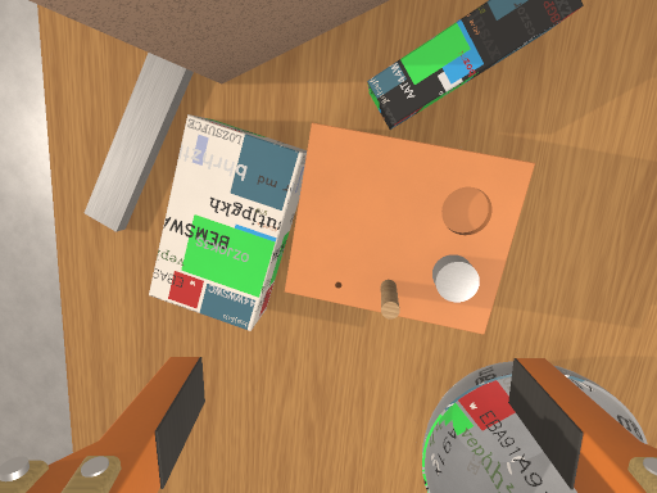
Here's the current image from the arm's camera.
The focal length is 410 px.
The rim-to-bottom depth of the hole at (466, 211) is 8 millimetres.
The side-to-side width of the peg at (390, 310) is 10 millimetres.
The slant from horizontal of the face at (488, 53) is 1°.
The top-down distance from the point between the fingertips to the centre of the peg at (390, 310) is 20 millimetres.
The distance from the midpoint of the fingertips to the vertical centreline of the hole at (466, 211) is 66 millimetres.
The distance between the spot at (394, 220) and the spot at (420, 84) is 79 millimetres.
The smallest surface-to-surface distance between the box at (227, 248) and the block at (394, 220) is 5 millimetres.
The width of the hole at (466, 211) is 29 millimetres.
